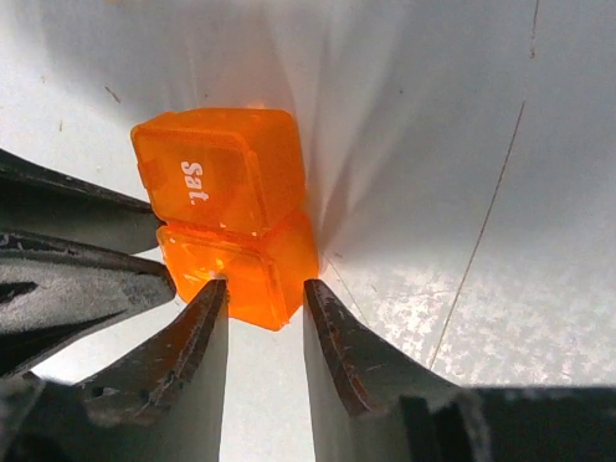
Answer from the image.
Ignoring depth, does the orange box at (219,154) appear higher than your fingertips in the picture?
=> yes
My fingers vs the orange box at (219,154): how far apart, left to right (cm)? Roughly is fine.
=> 1 cm to the left
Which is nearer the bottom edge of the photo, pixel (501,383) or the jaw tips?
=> pixel (501,383)
